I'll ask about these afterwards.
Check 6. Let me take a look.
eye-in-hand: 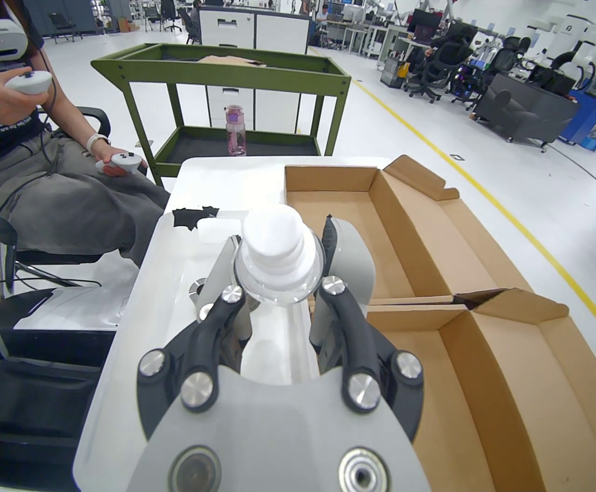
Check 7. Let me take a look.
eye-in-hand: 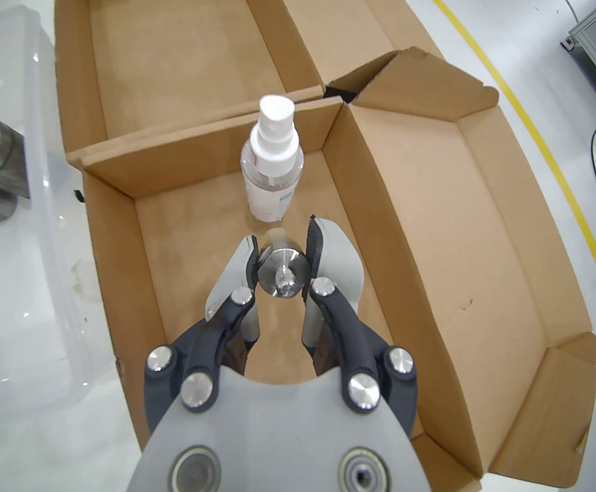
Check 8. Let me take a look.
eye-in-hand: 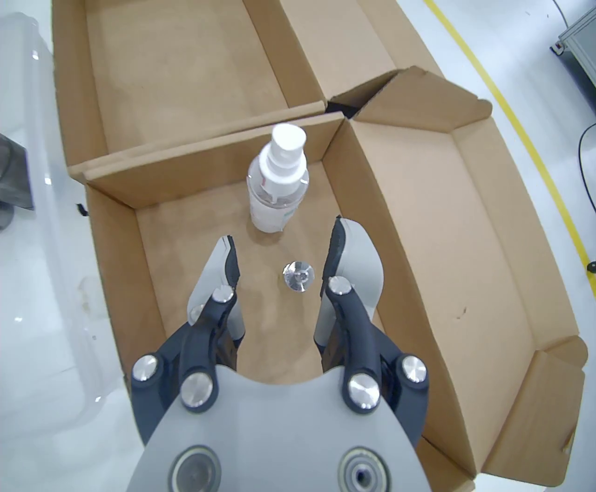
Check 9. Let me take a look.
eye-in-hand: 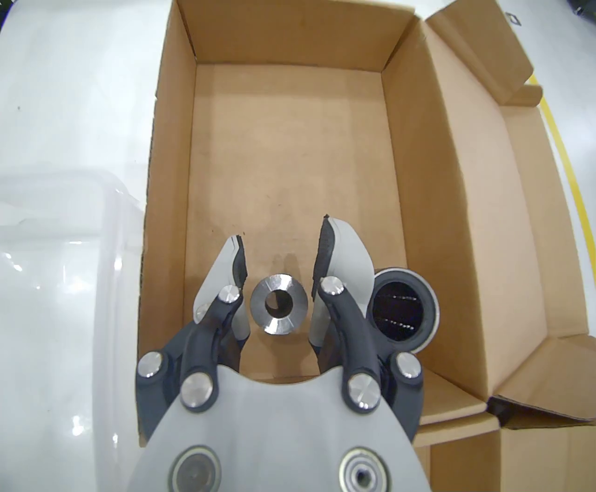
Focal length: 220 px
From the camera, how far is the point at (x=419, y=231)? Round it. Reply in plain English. The estimated depth of the point at (x=419, y=231) from the camera is 0.19 m.
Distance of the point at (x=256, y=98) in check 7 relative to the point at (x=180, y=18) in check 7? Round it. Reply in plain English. Between the point at (x=180, y=18) in check 7 and the point at (x=256, y=98) in check 7, the distance is 0.15 m.
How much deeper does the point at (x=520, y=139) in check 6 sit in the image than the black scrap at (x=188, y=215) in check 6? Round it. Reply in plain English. Measured from the camera, the point at (x=520, y=139) in check 6 sits behind the black scrap at (x=188, y=215) in check 6 by 2.33 m.
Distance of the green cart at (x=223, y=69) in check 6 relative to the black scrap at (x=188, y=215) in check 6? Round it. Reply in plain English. Measured point to point, the black scrap at (x=188, y=215) in check 6 and the green cart at (x=223, y=69) in check 6 are 0.51 m apart.
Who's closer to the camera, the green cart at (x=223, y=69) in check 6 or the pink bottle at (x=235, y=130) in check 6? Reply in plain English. Between the green cart at (x=223, y=69) in check 6 and the pink bottle at (x=235, y=130) in check 6, the one closer to the camera is the green cart.
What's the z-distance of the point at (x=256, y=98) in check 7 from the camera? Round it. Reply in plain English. In camera coordinates, the point at (x=256, y=98) in check 7 has a depth of 0.25 m.
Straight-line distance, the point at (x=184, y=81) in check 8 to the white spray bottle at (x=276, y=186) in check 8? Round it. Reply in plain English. The real-world distance between the point at (x=184, y=81) in check 8 and the white spray bottle at (x=276, y=186) in check 8 is approximately 0.23 m.
